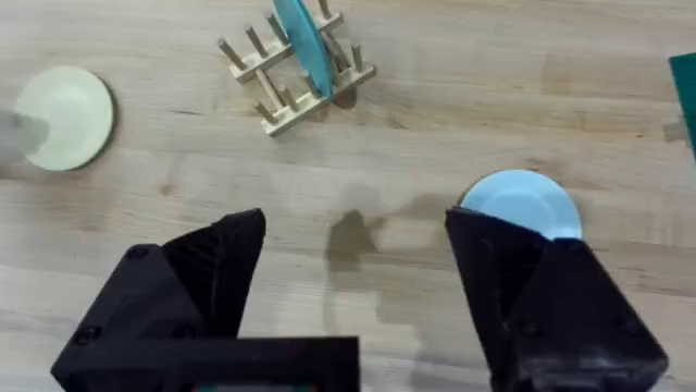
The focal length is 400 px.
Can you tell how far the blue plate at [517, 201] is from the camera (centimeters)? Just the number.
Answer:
38.2
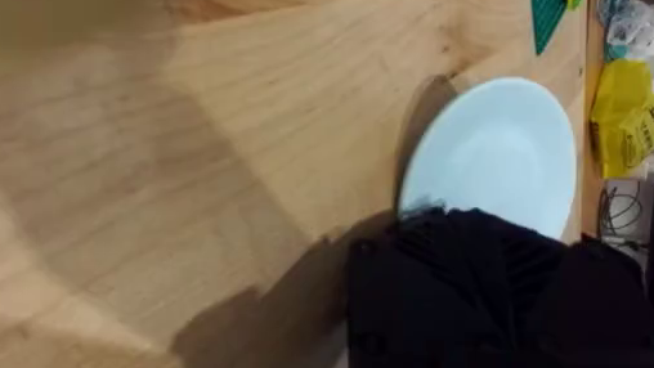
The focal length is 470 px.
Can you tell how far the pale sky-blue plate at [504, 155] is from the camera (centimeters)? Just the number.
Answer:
20.5
